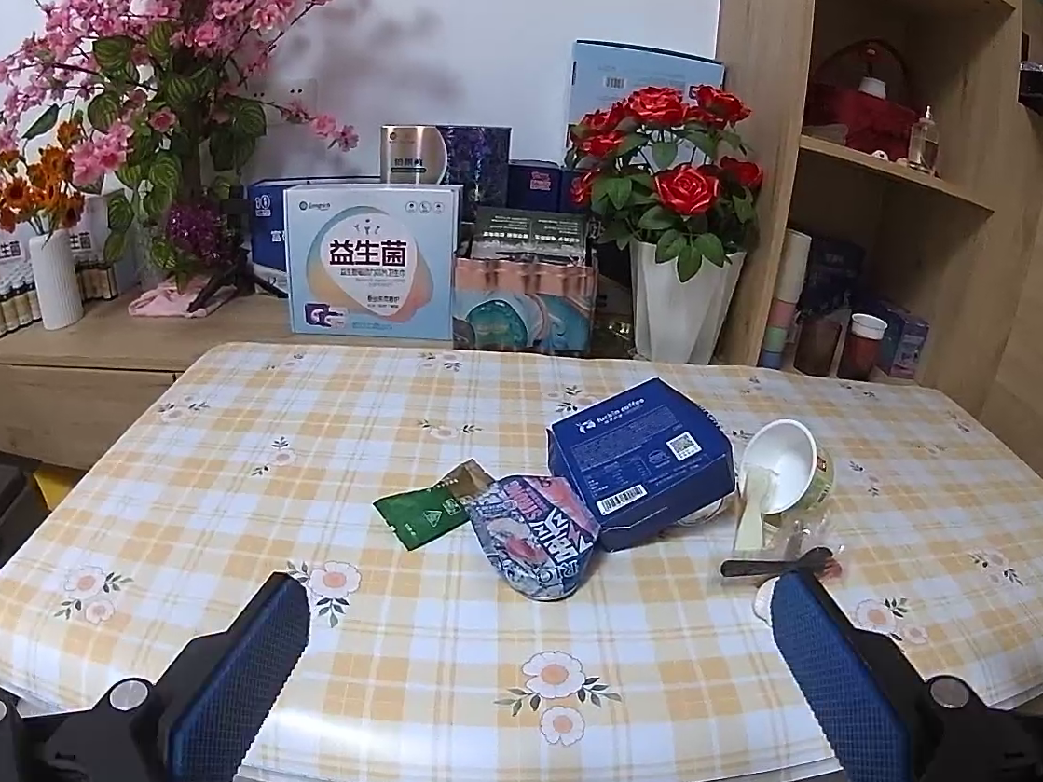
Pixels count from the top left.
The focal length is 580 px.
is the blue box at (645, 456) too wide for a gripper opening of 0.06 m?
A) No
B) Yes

B

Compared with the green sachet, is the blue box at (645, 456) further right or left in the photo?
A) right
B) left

A

